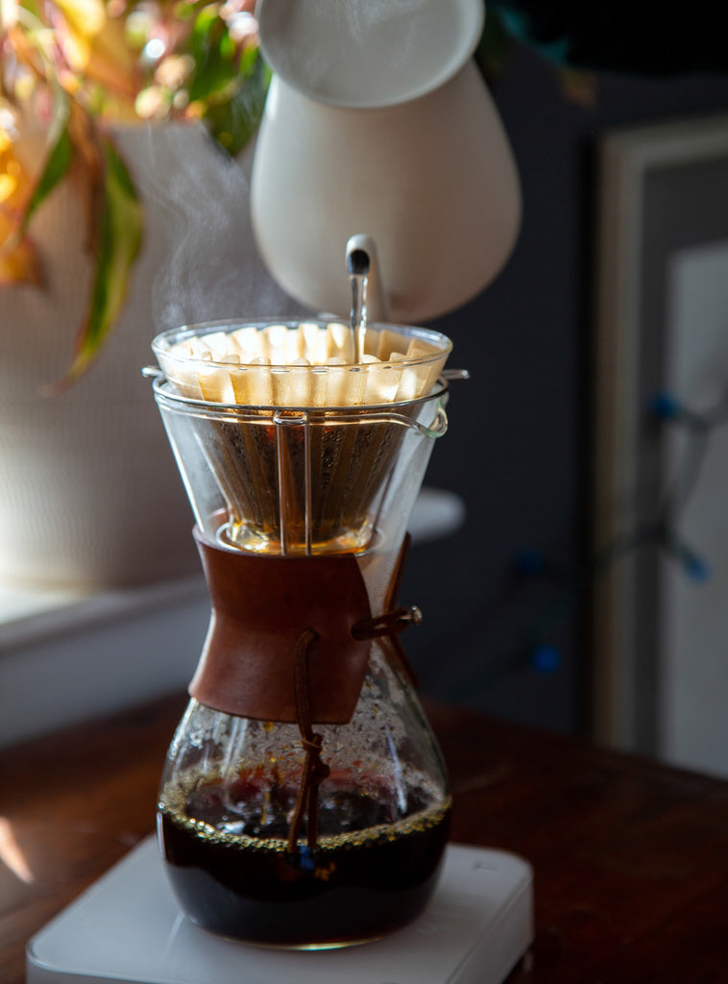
Quick one: the leather tie cord at (310,749) or the green leaf at (109,261), which is farther out from the camera? Tell me briefly. I think the green leaf.
Estimate how far from the lens the brown leather band at (277,631) is. No need to be exact. Tell me briefly. Roughly 66 centimetres from the viewpoint.
Determine whether the brown leather band at (277,631) is narrower than 20 centimetres. Yep
